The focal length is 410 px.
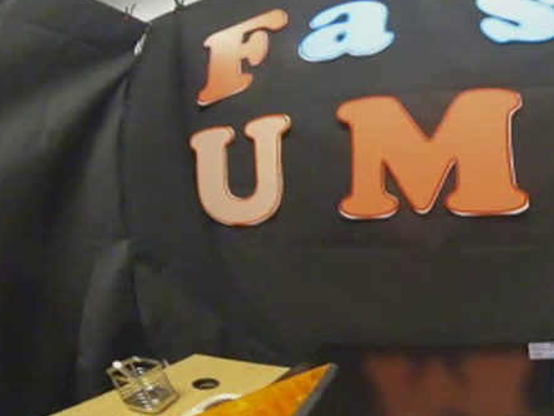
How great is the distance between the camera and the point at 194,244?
1.09m

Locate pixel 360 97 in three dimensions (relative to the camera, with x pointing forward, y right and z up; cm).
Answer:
(83.6, 16.5, 27.2)

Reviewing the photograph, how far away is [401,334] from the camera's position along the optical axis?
79.2cm

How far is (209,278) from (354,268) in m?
0.42

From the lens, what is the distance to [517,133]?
66.4cm

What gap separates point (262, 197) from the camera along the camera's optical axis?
96.4cm

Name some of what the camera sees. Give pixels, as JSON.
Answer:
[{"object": "black toaster oven", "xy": [447, 394]}, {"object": "clear cup", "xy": [142, 384]}]

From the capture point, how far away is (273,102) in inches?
37.52

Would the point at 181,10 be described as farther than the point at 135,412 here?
Yes

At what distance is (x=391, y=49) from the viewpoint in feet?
2.63

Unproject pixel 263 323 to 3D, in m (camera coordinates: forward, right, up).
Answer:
(0.987, -0.049, -0.320)

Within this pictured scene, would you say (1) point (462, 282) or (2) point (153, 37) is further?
(2) point (153, 37)

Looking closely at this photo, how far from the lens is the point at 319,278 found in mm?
891

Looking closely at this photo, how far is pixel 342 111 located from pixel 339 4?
1.080ft

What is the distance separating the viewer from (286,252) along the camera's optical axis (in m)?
0.93

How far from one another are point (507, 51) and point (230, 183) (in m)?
0.72

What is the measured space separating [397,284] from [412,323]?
10.0 centimetres
